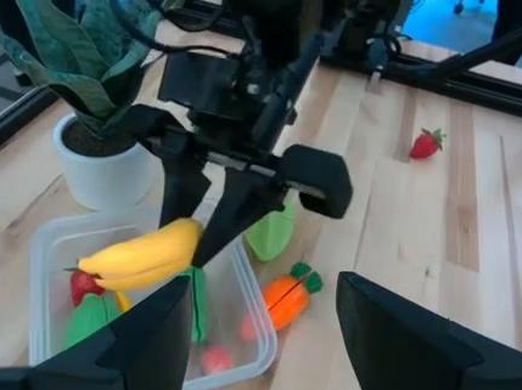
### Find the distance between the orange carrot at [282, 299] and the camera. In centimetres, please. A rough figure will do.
35 cm

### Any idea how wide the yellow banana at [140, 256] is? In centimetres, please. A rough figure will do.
3 cm

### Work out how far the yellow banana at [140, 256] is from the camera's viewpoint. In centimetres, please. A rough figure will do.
25 cm

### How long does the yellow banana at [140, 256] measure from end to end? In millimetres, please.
70 mm

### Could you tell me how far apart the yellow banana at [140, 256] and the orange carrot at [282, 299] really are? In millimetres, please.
148 mm

